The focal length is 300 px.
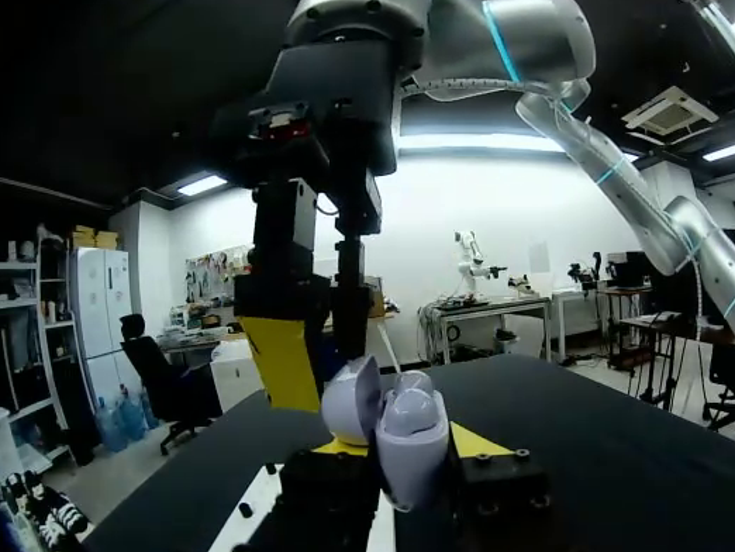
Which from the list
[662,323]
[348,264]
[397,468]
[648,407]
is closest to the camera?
[397,468]

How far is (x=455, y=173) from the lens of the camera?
3.18 meters

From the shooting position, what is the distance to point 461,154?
3.21 meters

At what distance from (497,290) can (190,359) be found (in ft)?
11.79

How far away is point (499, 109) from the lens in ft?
8.96

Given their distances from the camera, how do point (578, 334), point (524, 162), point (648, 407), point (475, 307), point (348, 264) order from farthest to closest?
point (524, 162) → point (578, 334) → point (475, 307) → point (648, 407) → point (348, 264)

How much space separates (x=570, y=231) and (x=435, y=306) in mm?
2131

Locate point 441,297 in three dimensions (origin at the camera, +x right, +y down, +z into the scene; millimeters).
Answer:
(769, 224, 3031)

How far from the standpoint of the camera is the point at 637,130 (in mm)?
2168

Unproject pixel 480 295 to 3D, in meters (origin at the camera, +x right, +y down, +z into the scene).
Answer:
(1.062, 0.168, 2.654)

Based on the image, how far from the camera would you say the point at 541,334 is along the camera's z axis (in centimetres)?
242.7

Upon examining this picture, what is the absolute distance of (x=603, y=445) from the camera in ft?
0.66

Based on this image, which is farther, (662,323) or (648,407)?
(662,323)

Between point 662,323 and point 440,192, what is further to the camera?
point 440,192

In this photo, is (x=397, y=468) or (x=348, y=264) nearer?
(x=397, y=468)

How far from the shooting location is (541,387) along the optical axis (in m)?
0.41

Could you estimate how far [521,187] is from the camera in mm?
3087

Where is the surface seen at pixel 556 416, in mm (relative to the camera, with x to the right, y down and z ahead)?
(246, 182, 302)

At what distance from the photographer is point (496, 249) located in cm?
302.4

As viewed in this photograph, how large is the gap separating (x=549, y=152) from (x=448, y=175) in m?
1.49

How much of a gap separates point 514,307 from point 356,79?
234.2 centimetres

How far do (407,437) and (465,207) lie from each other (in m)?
3.32

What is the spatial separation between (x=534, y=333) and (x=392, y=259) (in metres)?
1.64
